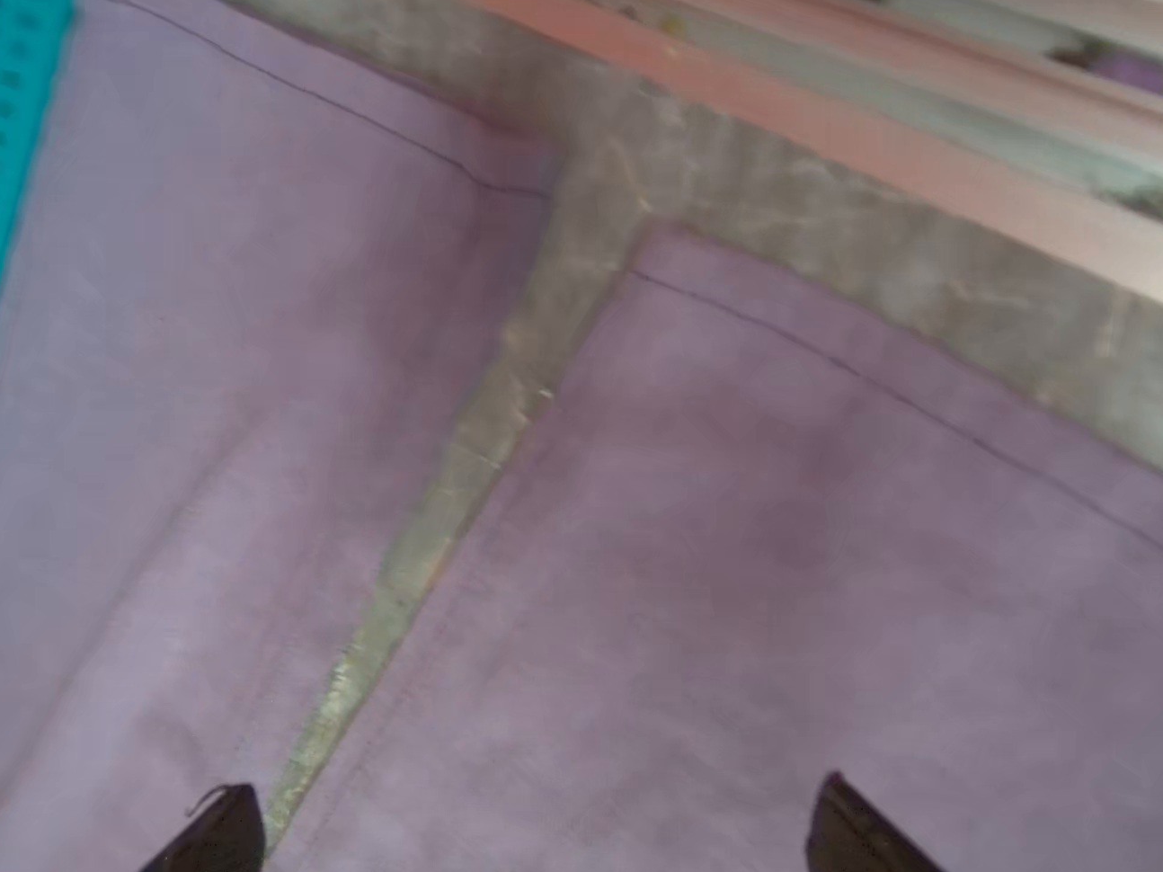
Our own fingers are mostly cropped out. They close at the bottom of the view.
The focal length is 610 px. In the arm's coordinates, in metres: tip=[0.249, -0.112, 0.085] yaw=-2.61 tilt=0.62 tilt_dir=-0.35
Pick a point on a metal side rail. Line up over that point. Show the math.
Metal side rail: at (1075, 93)
Spot straight below the gripper: (644, 685)
Error right in the picture ≈ 0.097 m
Error up in the picture ≈ 0.137 m
Picture right, in the arm's axes = (cos(yaw), sin(yaw)) = (cos(-2.61), sin(-2.61)) = (-0.862, -0.507)
Picture up, in the arm's axes = (-sin(yaw), cos(yaw)) = (0.507, -0.862)
Move = error right × picture right + error up × picture up = 0.097 × (-0.862, -0.507) + 0.137 × (0.507, -0.862) = (-0.014, -0.167) m
Target = tip + move = (0.249, -0.112) + (-0.014, -0.167) = (0.235, -0.279) m
Length of the move = √((-0.014)² + (-0.167)²) = 0.168 m
Lined up to begin with (within 0.02 m)? 0.168 ≥ 0.02, so no
